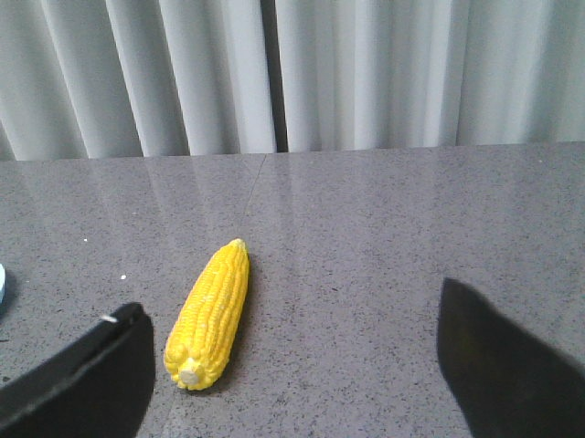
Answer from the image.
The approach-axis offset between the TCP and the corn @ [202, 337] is 0.19 meters.
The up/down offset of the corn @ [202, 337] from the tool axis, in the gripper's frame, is 0.14 meters down.
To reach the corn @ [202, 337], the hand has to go left.
